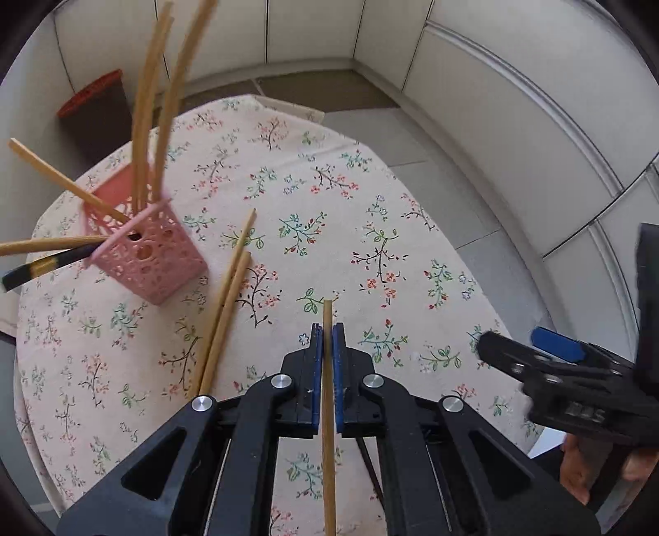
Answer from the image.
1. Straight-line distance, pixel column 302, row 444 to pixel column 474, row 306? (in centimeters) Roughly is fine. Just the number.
21
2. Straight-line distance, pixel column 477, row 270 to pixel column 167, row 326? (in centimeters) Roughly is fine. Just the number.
65
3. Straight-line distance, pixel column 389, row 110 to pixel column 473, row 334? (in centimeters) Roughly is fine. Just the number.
92
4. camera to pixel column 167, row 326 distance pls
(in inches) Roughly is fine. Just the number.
8
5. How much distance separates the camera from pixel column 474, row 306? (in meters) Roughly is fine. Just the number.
0.23
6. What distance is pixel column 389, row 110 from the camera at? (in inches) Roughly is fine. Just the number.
33
